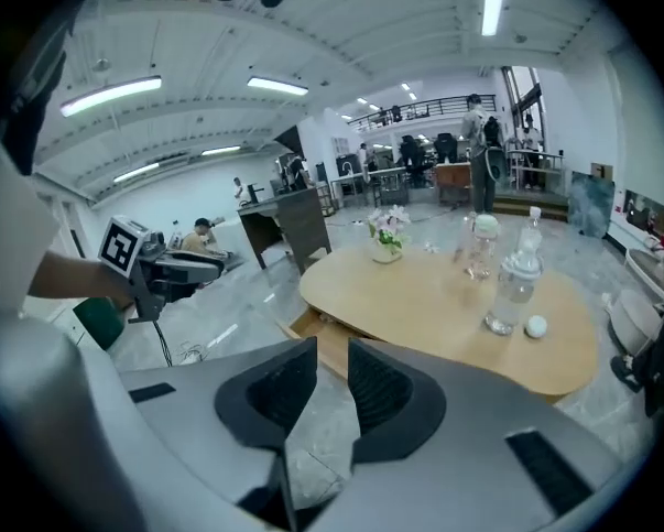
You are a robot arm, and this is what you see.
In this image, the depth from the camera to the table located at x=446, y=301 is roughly 0.40 metres.
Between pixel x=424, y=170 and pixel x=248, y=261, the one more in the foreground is pixel x=248, y=261.
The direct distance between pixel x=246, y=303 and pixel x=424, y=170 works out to 4.33 metres.
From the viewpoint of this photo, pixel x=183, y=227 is 4.10 metres away.
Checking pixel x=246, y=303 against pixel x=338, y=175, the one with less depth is pixel x=246, y=303.
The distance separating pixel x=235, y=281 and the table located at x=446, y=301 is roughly 2.09 metres.
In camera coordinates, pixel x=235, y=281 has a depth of 1.86 metres.
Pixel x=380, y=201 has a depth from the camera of 3.66 metres.
